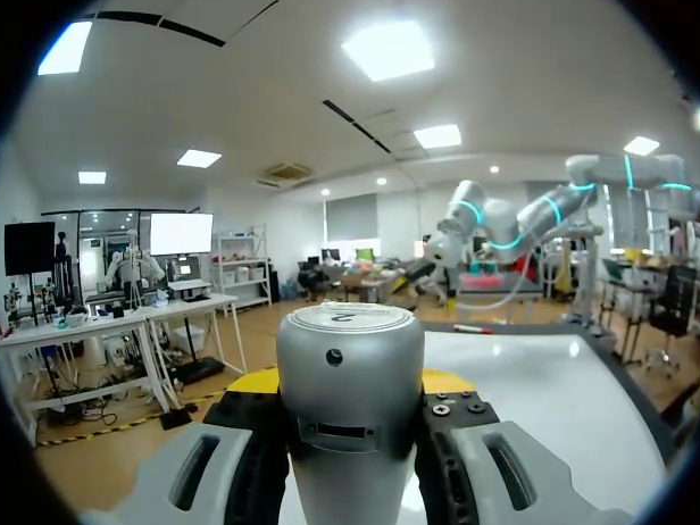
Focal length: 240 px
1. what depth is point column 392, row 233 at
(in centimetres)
Somewhere near 528.0 cm.
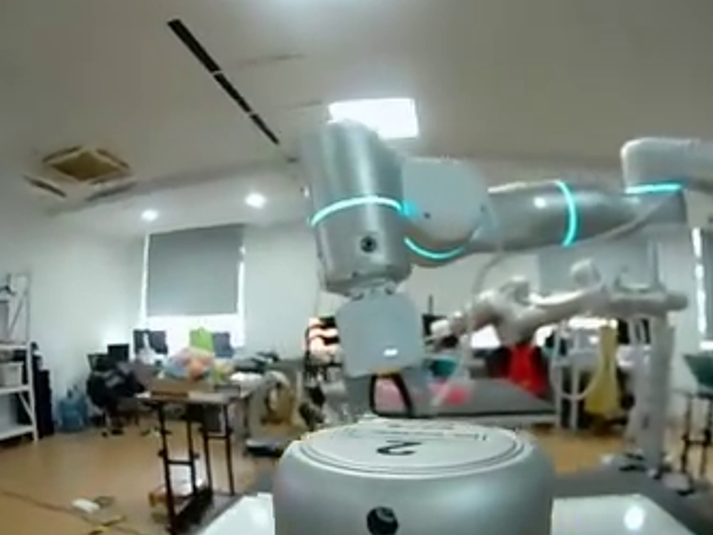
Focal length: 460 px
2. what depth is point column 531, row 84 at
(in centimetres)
Somewhere near 270.0 cm.
